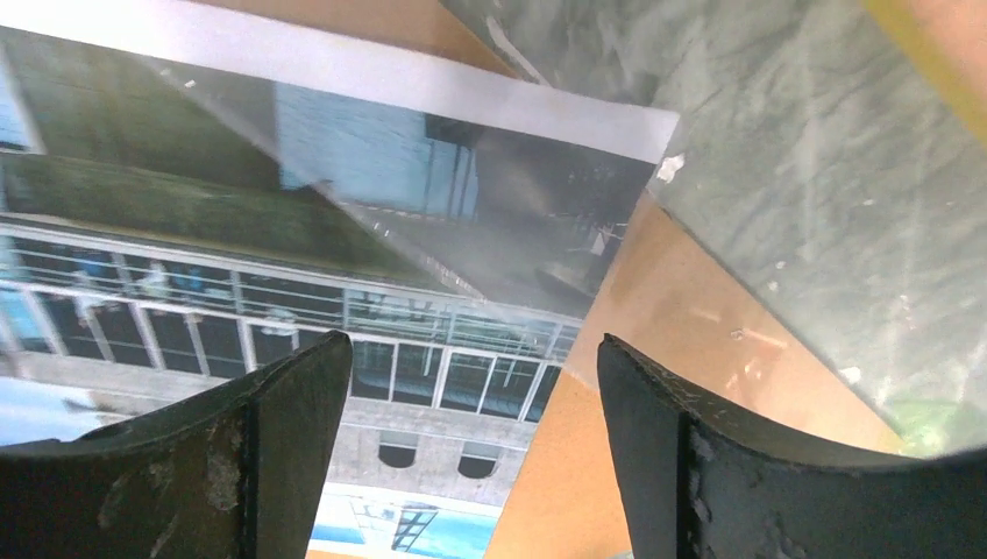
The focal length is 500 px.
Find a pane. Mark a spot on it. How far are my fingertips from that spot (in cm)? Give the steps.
Where the fingertips would meet: at (471, 341), depth ≈ 14.9 cm
Pane: at (467, 366), depth ≈ 18.8 cm
Forward = object depth - fingertip depth = 18.8 - 14.9 = 3.9 cm
Right of the fingertips ≈ -0.3 cm
Down from the fingertips ≈ 1.4 cm
Distance = √(forward² + right² + down²) = √(3.9² + (-0.3)² + 1.4²) = 4.2 cm
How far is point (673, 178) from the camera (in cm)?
14.1
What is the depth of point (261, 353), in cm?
18.5
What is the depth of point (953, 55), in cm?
11.8
